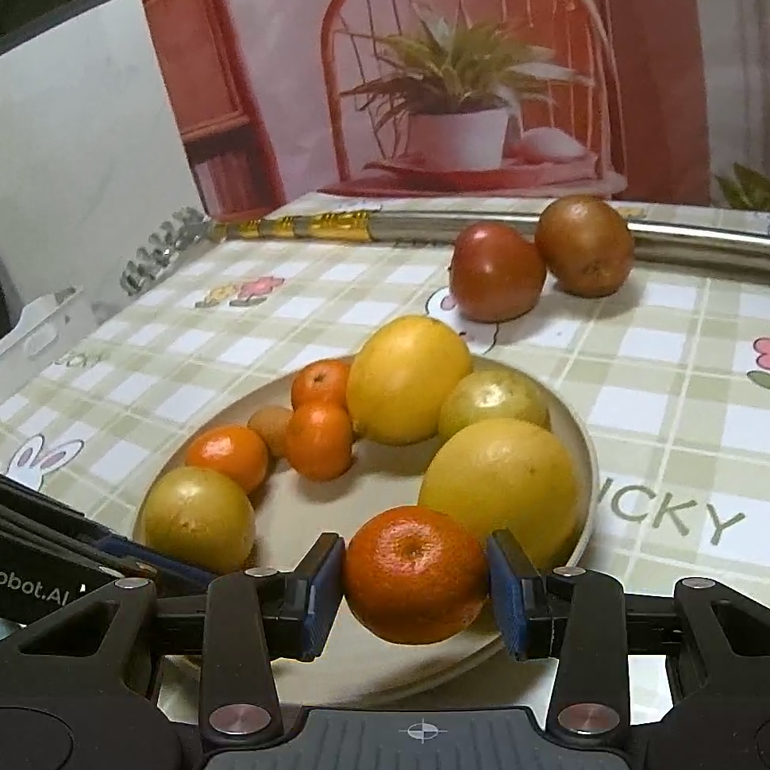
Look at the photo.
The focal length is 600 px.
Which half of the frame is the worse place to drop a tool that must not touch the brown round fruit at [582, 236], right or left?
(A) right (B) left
A
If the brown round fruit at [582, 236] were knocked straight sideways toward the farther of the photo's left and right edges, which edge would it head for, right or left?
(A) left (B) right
A
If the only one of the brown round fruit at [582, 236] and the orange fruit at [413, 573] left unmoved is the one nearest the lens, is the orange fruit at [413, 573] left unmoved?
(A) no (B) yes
B
